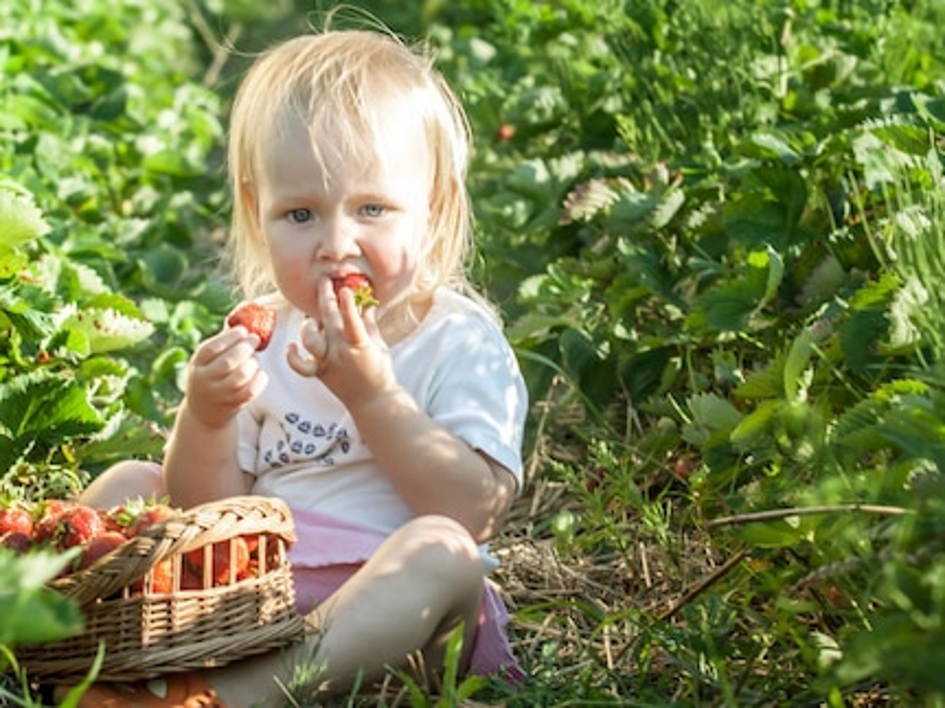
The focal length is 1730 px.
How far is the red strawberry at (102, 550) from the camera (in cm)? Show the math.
Edge pixels: (79, 566), (127, 537)
Real size: about 6.2 cm
Size in the image = sqrt((127 - 79)^2 + (566 - 537)^2) = 56 px
Distance = focal length * real size / size in the image = 1730 * 6.2 / 56 = 191.5 cm
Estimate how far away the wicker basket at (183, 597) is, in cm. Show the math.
Edge pixels: (15, 654), (295, 590)
Real size: about 32.1 cm
Size in the image = sqrt((295 - 15)^2 + (654 - 590)^2) = 287 px
Distance = focal length * real size / size in the image = 1730 * 32.1 / 287 = 193.5 cm
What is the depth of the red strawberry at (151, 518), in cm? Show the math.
Edge pixels: (127, 532), (172, 509)
Real size: about 5.8 cm
Size in the image = sqrt((172 - 127)^2 + (532 - 509)^2) = 51 px
Distance = focal length * real size / size in the image = 1730 * 5.8 / 51 = 196.7 cm
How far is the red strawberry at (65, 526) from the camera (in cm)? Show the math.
Edge pixels: (35, 537), (100, 517)
Real size: about 7.7 cm
Size in the image = sqrt((100 - 35)^2 + (537 - 517)^2) = 68 px
Distance = focal length * real size / size in the image = 1730 * 7.7 / 68 = 195.9 cm
